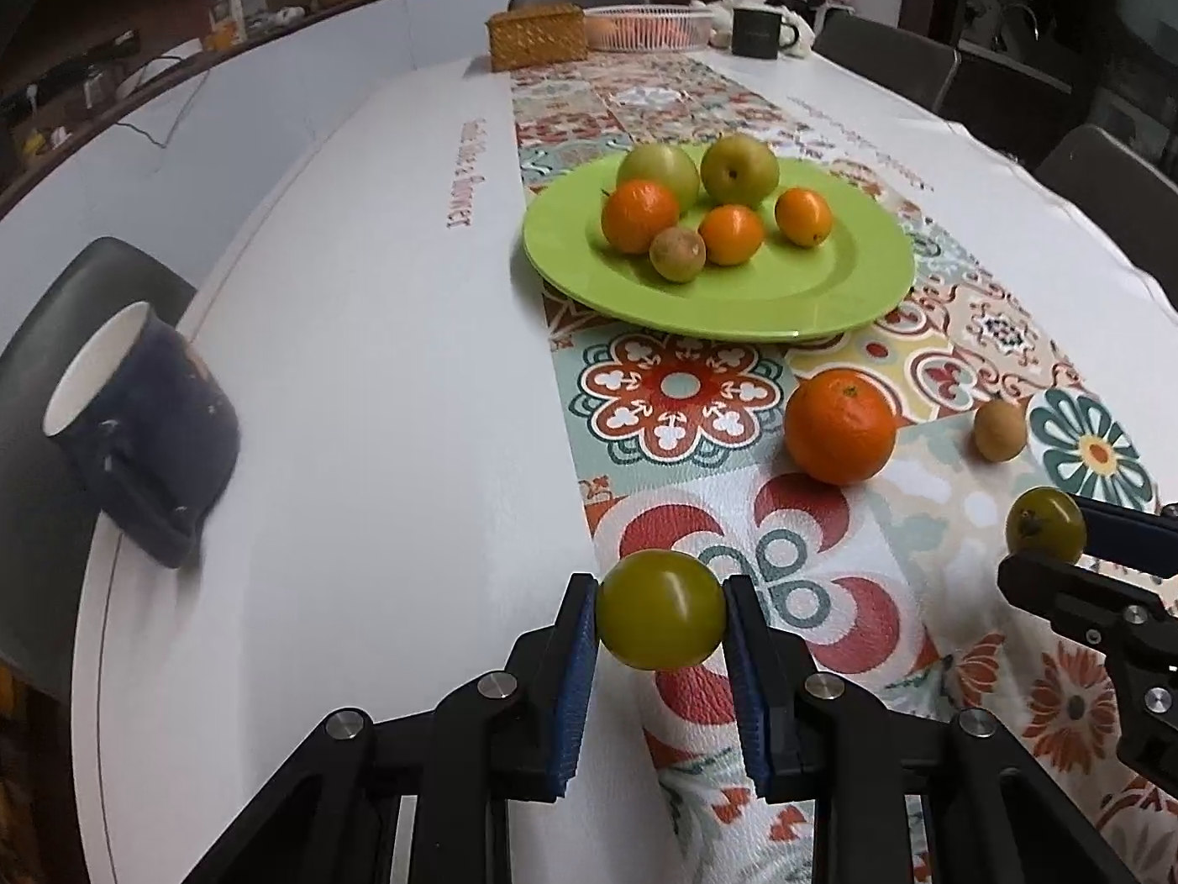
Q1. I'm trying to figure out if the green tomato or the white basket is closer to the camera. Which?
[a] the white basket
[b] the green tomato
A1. [b]

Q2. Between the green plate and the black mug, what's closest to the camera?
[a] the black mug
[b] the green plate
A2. [b]

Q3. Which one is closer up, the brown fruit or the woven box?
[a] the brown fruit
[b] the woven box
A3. [a]

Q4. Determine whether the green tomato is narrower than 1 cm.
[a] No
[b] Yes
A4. [a]

